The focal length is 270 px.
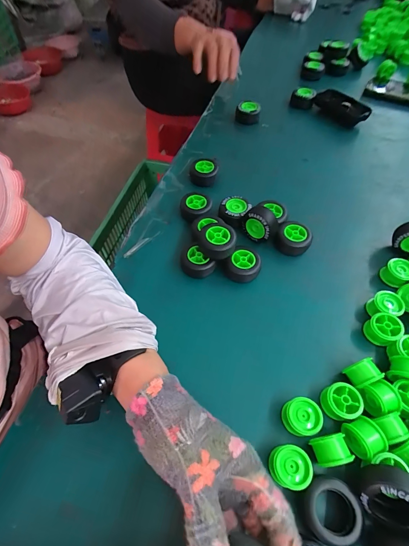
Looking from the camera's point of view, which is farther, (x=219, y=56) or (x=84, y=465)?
(x=219, y=56)

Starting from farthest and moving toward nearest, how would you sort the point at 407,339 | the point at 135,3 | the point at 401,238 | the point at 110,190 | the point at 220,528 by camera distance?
the point at 110,190 > the point at 135,3 > the point at 401,238 > the point at 407,339 > the point at 220,528

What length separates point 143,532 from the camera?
22.0 centimetres

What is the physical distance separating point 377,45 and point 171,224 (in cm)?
81.0

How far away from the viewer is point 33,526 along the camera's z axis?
8.44 inches

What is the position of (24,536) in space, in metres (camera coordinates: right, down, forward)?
(-0.157, 0.230, 0.210)

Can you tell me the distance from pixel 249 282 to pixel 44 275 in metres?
0.250

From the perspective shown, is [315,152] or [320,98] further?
[320,98]

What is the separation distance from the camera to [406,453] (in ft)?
0.805

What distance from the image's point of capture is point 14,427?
0.837 feet

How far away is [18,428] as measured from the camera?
25.4cm

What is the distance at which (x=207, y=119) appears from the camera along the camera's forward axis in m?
0.615

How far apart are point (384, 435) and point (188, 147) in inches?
20.79

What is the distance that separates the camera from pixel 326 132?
1.905 feet

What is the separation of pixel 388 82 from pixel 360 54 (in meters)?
0.119

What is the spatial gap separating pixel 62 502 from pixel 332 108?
75.7cm

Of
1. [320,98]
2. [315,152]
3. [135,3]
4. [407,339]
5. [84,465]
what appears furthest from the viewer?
[135,3]

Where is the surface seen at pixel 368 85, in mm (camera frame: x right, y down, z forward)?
(379, -431, 707)

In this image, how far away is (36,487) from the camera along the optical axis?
0.228 meters

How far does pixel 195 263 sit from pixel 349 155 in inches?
15.00

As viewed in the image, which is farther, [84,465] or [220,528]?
[84,465]

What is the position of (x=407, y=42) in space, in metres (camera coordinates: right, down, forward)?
(0.515, -0.581, 0.790)

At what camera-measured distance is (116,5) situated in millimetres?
859
